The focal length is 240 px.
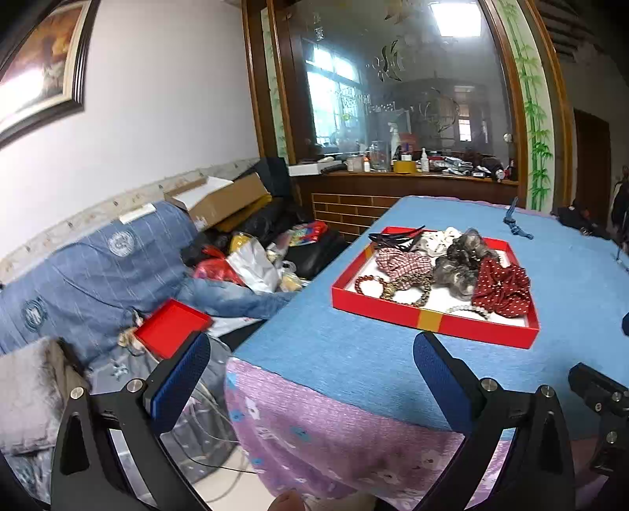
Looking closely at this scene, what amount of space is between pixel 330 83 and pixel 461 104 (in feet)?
2.520

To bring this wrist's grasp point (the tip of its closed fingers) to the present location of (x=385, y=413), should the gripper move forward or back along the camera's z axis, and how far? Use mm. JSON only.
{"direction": "forward", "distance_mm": 33}

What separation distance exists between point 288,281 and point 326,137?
3.086 ft

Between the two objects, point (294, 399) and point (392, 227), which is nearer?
point (294, 399)

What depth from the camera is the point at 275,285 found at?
3.114 feet

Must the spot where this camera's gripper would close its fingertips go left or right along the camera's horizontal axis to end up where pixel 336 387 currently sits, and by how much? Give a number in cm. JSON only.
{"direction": "right", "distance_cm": 2.2}

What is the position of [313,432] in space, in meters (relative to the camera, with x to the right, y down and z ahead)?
(0.001, 0.146, 0.171)

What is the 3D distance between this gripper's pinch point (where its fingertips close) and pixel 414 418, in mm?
125

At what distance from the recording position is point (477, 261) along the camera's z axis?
279mm

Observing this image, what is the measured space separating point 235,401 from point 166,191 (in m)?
1.369

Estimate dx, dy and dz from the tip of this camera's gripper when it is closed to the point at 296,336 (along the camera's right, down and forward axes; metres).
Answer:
(-0.018, 0.050, 0.140)

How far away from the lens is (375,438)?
149 millimetres

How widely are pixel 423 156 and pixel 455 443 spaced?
1.076 m

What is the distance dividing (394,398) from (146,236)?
1.166 m

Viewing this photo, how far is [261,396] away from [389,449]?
0.128 meters

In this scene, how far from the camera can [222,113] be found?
132.2 centimetres

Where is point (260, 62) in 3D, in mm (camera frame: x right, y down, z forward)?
(-355, -1355, 1188)

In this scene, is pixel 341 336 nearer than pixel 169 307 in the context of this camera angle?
Yes

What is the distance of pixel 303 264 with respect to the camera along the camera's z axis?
1109mm

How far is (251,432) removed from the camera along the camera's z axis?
242 mm

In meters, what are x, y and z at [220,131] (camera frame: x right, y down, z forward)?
(-0.619, -0.886, 1.371)

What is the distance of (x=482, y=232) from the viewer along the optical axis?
0.485 metres

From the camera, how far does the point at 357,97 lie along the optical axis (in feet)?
3.637

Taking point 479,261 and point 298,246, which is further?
point 298,246

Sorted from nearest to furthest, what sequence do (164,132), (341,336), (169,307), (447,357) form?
(447,357)
(341,336)
(169,307)
(164,132)

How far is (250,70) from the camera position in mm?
1213

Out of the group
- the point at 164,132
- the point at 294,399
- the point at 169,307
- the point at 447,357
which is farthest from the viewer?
the point at 164,132
